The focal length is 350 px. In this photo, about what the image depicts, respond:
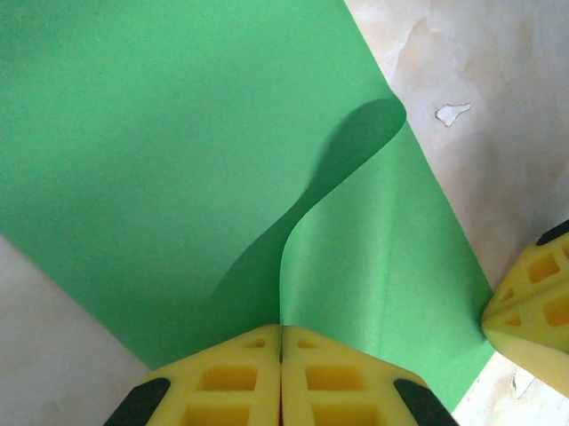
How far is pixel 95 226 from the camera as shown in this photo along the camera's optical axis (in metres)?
0.075

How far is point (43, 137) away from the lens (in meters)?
0.070

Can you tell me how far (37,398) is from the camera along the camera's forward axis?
2.86 inches

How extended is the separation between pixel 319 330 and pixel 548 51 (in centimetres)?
13.9

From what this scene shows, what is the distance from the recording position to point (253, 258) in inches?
3.56

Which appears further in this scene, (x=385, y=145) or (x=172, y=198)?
(x=385, y=145)

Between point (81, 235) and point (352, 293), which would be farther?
point (352, 293)

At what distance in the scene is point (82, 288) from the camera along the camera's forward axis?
0.075 m

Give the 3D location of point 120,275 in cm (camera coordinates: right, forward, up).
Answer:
(-3.5, 7.8, -1.3)

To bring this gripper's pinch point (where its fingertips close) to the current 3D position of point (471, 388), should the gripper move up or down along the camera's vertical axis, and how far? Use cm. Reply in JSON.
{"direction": "down", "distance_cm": 3.1}

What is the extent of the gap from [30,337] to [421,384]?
0.078m

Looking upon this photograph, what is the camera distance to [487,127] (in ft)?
0.405

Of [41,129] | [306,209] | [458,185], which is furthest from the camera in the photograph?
[458,185]

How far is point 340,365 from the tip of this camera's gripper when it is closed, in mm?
25

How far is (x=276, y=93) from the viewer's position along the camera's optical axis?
0.293ft

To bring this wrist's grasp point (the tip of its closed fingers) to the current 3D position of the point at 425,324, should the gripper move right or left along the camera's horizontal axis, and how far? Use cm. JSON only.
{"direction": "right", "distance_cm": 4.9}

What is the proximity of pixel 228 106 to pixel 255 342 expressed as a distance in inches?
2.22

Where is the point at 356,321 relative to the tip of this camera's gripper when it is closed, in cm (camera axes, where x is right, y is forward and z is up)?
(2.2, 0.9, 0.3)

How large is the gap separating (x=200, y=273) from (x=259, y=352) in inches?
0.93

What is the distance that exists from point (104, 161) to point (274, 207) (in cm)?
4.1

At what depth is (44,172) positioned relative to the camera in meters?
0.070

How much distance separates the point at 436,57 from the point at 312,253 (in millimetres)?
75

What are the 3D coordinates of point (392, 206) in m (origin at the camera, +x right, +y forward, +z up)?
(0.034, 0.106, 0.003)

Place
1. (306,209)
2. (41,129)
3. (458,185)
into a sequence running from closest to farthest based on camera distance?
(41,129)
(306,209)
(458,185)

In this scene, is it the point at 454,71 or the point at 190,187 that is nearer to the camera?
the point at 190,187

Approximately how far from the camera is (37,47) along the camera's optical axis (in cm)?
6.8

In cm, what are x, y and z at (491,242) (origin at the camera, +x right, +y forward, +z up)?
(7.9, 12.9, -1.0)
